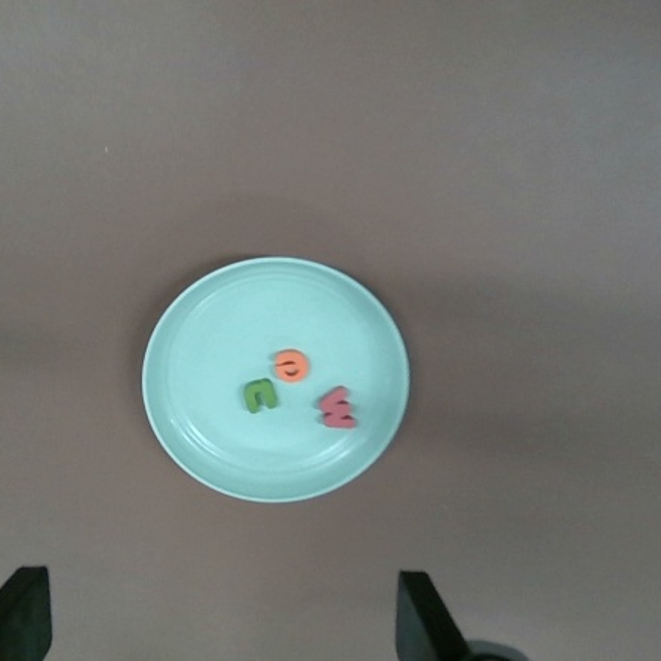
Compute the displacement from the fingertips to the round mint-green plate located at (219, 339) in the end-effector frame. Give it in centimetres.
Go 2 centimetres left, 5 centimetres up and 29 centimetres forward.
